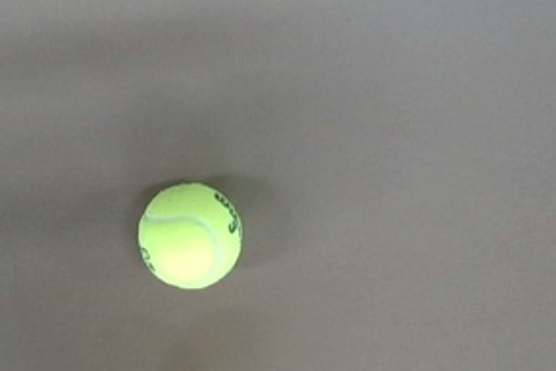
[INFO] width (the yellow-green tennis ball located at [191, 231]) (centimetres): 6.5
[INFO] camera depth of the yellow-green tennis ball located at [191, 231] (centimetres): 46.1
